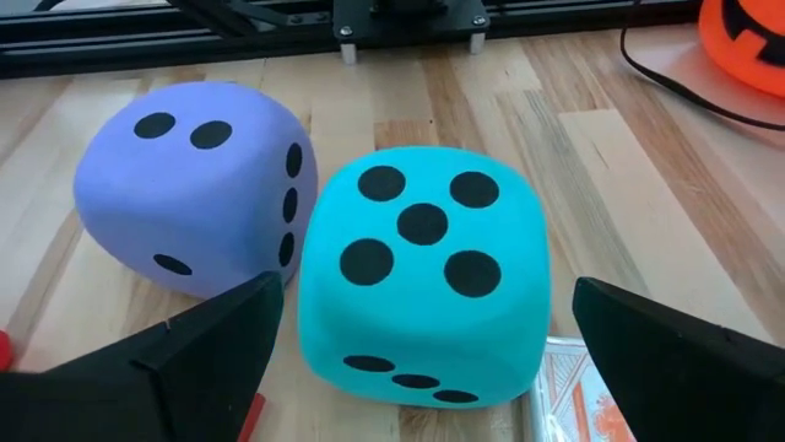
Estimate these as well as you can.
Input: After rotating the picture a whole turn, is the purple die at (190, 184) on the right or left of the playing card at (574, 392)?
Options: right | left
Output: left
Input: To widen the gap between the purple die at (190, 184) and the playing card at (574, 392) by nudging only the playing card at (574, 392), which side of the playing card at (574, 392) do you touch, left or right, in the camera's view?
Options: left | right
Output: left
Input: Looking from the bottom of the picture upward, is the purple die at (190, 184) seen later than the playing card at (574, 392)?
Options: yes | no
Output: yes
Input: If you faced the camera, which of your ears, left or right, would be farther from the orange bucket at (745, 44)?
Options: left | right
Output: right
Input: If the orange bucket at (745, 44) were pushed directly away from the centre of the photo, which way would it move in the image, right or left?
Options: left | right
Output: right
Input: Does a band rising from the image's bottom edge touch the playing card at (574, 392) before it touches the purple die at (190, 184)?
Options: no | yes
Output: yes
